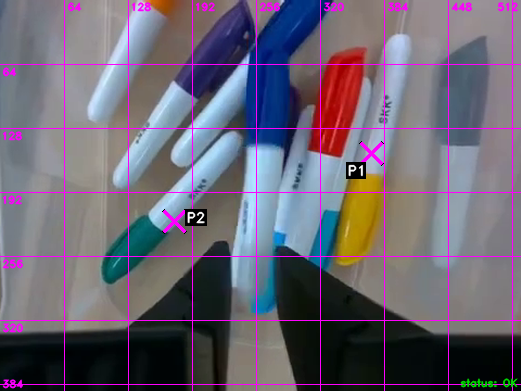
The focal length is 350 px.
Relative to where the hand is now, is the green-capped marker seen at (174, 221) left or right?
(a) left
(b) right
a
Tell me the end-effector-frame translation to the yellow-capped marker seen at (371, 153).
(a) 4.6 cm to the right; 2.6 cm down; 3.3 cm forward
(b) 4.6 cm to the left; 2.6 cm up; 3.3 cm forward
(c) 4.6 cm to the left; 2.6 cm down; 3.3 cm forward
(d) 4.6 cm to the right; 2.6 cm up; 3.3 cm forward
d
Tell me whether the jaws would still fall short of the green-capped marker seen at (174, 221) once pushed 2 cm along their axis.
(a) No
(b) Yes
b
